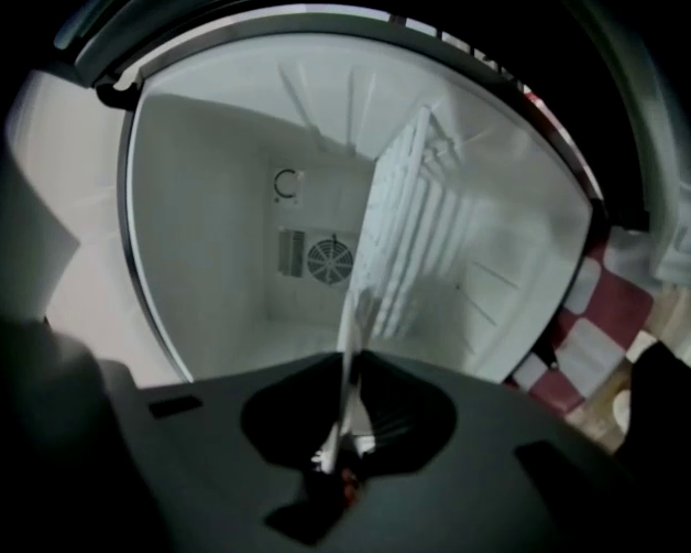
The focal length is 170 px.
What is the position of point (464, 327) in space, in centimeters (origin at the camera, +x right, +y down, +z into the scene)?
(20.7, 9.0, 24.5)

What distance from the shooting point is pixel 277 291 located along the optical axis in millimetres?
317

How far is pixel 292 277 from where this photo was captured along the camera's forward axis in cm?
30.4

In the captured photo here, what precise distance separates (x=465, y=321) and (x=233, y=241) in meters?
0.384

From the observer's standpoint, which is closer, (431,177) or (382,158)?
(382,158)

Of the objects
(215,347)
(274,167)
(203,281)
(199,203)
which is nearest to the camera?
(199,203)

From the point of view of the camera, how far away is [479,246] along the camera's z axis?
23.4cm

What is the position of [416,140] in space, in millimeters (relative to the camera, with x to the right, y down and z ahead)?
(43, -83, 79)

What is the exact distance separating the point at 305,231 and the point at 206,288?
0.168 metres

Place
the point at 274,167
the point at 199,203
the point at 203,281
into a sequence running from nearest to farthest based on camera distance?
the point at 199,203 → the point at 203,281 → the point at 274,167

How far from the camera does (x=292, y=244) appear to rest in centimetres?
27.8

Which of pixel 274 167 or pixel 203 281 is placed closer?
pixel 203 281

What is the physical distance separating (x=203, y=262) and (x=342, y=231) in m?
0.201

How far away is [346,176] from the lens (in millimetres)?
232

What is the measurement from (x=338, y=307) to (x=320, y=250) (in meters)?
0.125

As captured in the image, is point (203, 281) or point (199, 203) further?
point (203, 281)

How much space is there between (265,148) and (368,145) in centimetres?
14.8

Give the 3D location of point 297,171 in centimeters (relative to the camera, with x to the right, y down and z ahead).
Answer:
(-7.5, -16.2, 22.7)

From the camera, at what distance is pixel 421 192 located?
0.804 feet

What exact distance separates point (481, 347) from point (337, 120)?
1.111 ft

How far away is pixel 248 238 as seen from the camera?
0.755 feet

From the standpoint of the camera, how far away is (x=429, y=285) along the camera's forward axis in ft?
1.039

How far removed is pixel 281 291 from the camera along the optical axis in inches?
12.48
